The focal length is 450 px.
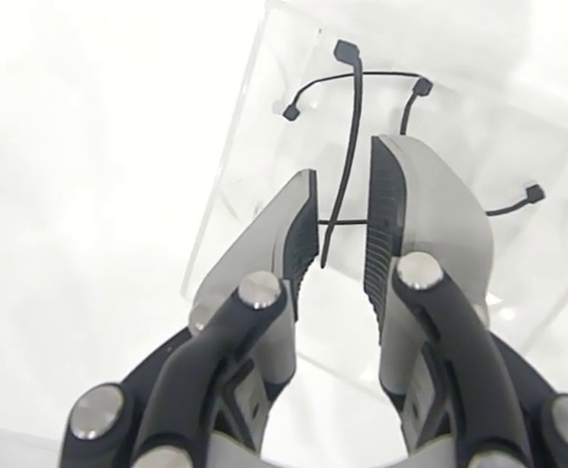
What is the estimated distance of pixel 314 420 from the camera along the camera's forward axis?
22.2cm

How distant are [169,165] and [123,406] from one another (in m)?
0.118

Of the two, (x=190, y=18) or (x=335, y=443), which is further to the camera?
(x=335, y=443)

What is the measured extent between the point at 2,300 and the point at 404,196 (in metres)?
0.237

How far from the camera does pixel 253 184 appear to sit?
0.563ft

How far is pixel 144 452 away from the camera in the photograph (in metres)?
0.069

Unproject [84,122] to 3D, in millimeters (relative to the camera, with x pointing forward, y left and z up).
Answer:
(185, 79, 47)

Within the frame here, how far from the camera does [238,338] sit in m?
0.084

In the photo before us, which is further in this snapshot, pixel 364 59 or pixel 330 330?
pixel 330 330

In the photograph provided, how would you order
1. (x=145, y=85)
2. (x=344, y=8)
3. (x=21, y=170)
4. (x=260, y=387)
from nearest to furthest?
(x=260, y=387) < (x=344, y=8) < (x=145, y=85) < (x=21, y=170)

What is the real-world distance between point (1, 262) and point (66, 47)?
125 mm

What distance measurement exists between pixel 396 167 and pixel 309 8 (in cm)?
6.3

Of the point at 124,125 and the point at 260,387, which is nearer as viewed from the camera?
the point at 260,387

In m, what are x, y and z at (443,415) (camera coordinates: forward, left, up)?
(0.072, -0.025, -0.028)

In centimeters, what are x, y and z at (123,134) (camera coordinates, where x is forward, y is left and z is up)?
(18.1, 6.2, 4.1)

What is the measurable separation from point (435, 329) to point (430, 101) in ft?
0.269

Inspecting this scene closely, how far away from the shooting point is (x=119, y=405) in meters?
0.079

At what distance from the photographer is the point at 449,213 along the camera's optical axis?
99mm

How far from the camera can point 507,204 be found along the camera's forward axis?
0.141 metres

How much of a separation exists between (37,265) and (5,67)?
0.315 feet

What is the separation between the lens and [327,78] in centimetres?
14.0

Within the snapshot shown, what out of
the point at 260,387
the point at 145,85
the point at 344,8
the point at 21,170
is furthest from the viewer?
the point at 21,170

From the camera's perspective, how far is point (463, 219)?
98 millimetres
